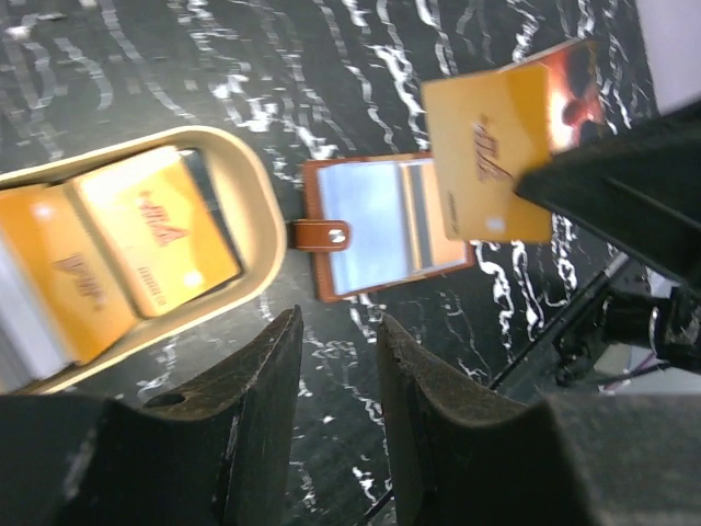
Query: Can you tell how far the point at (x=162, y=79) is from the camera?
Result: 26 centimeters
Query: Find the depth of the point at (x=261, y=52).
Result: 29 centimeters
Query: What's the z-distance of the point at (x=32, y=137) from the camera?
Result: 23 centimeters
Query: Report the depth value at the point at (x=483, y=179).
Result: 20 centimeters
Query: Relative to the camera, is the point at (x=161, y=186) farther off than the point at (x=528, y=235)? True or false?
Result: true
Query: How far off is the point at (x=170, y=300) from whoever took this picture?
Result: 25 centimeters
